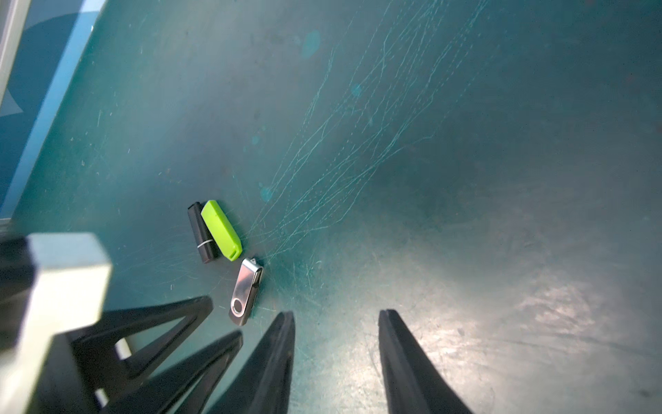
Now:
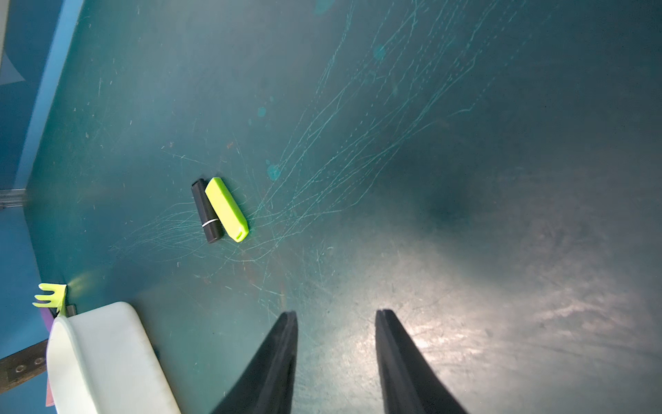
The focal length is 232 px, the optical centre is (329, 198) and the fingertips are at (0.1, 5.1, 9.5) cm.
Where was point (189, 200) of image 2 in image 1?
[185, 223]
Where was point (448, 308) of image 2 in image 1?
[425, 312]
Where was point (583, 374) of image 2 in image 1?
[540, 362]
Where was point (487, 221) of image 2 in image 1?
[451, 230]
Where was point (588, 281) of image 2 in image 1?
[535, 279]
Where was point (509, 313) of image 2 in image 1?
[475, 312]
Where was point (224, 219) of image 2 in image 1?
[219, 240]
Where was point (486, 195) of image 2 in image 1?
[449, 208]
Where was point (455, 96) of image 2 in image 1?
[419, 126]
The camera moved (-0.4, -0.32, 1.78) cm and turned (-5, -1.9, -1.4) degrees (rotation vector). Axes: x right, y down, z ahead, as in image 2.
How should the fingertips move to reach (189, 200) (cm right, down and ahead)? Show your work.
Same point in image 1: (185, 223)
Lens distortion: small
Corrected for the turn = (185, 223) rotated by (5, 1.9, 1.4) degrees = (196, 199)
Parallax in x = 196 - 189 = 7 px, too small to triangulate
Depth: about 24.5 cm
Right of the camera = (x - centre x) * depth / focal length = (189 - 329) * 24.5 / 232 = -14.8 cm
Down from the camera = (y - centre y) * depth / focal length = (200 - 198) * 24.5 / 232 = 0.2 cm
Offset = (right, down, depth) - fingertips = (-14.8, 0.2, 24.5) - (0.1, 5.1, 9.5) = (-14.9, -4.9, 15.0) cm
Between the fingers? no
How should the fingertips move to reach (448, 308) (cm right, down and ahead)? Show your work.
Same point in image 1: (425, 312)
Lens distortion: small
Corrected for the turn = (425, 312) rotated by (5, 1.9, 1.4) degrees = (428, 292)
Parallax in x = 428 - 448 = -20 px
Pixels from centre = 428 - 329 = 99 px
Depth = (focal length * move right - pixels from centre * move ahead) / parallax = (232 * (-0.4) - 99 * 1.78) / (-20) = (-92.8 - 176.22) / (-20) = -269.02 / (-20) = 13.5 cm
Right of the camera: about 7.0 cm
Down from the camera: about 5.9 cm
Offset = (right, down, depth) - fingertips = (7.0, 5.9, 13.5) - (0.1, 5.1, 9.5) = (6.9, 0.8, 4.0) cm
Between the fingers? no
